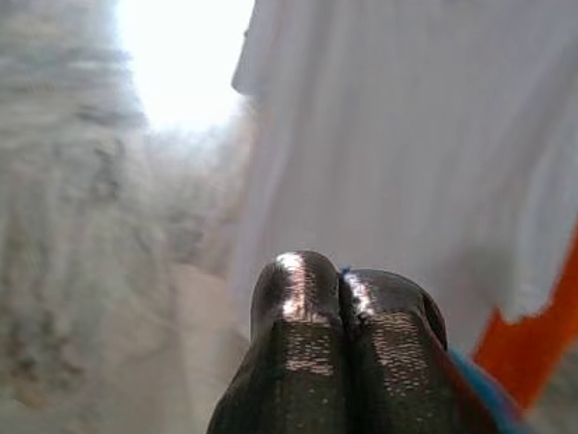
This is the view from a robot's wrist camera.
Query: Find the distance between the spot at pixel (13, 371) and the camera. Tell me briefly.
Result: 35.8 in.
Query: I'd like the distance from the camera to the spot at pixel (374, 178). Tell me briefly.
Result: Roughly 27.2 in from the viewpoint.
Query: how far behind the spot at pixel (37, 346), depth-wise, is the spot at pixel (7, 254)? Tell me briefly.
Result: That's about 5.7 in.
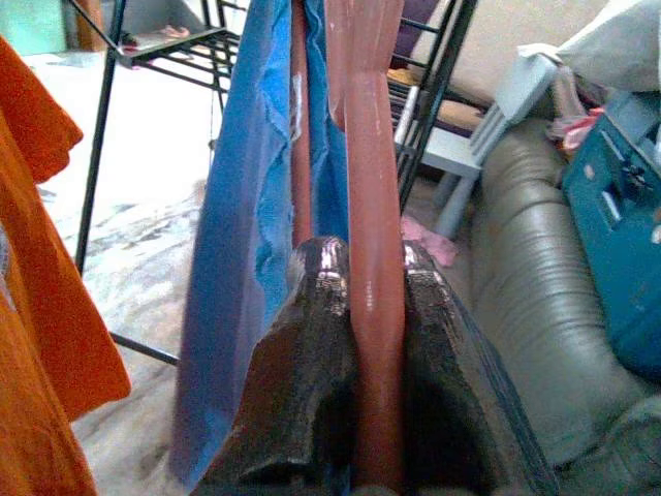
Query: Find the distance between the spot at pixel (534, 227) and the camera. Tell me briefly.
Result: 34.8 in.
Query: I'd like the distance from the camera to the spot at pixel (444, 289). Tell me briefly.
Result: Roughly 2.8 in from the viewpoint.
Query: how far behind the spot at pixel (639, 299), depth-wise, is the spot at pixel (115, 257)? Tell me briefly.
Result: That's about 21.5 in.
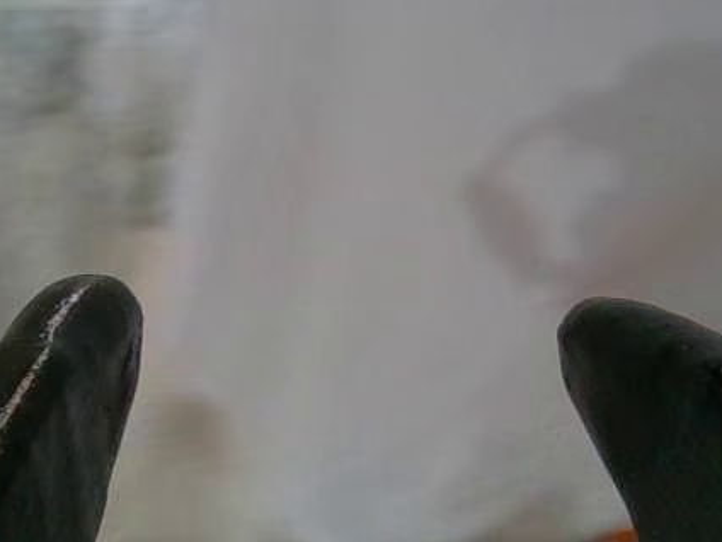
Query: Find the distance between the spot at pixel (31, 369) and the camera. Tell me briefly.
Result: 2.7 in.
Query: I'd like the distance from the camera to the spot at pixel (145, 501). Tell me briefly.
Result: Roughly 30.1 in from the viewpoint.
